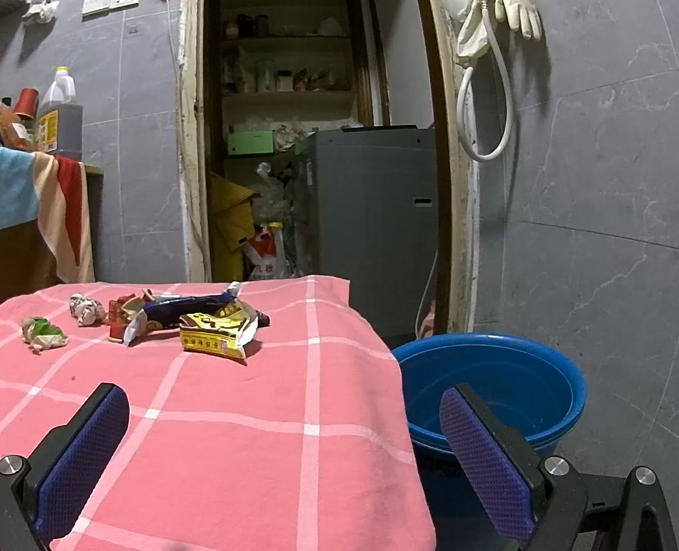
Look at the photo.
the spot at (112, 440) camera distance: 86 millimeters.
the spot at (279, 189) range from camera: 1812 millimeters.
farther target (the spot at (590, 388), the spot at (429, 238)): The spot at (429, 238).
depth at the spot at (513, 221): 940 millimeters.
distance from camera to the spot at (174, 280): 856 millimeters.
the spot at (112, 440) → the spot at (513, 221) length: 1033 millimeters.
